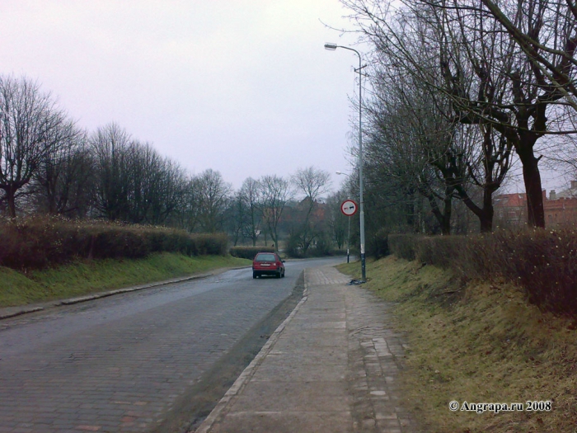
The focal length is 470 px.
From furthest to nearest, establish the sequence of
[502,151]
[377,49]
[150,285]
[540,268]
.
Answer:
[150,285]
[502,151]
[377,49]
[540,268]

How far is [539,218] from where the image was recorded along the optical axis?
35.9ft

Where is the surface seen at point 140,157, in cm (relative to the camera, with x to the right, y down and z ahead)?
(-1336, -536, 4241)

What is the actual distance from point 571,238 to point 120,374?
6082 millimetres

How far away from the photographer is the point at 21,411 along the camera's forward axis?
5.22 metres

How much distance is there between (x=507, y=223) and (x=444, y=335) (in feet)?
15.1

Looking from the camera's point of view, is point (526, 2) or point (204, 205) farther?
point (204, 205)

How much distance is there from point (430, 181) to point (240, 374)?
12370 mm

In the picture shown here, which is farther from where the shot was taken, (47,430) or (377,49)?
(377,49)

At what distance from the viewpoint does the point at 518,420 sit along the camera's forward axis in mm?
4090

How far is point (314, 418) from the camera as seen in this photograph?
4793 mm

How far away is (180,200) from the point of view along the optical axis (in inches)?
1941

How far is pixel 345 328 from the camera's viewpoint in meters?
9.80

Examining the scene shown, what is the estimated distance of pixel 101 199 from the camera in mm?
38656

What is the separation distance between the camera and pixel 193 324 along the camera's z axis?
36.2 feet

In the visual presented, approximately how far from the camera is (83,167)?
3350 centimetres

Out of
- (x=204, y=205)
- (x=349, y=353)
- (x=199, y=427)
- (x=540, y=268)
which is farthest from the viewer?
(x=204, y=205)

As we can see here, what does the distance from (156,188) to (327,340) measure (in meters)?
38.2

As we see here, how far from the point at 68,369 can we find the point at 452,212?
22.8 metres

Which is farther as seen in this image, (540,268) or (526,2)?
(526,2)

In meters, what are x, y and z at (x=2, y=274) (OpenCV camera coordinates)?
(-9.39, 1.89, 15.38)

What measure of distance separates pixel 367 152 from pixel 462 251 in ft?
39.8

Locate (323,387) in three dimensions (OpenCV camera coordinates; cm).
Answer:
(44, 213, 586)
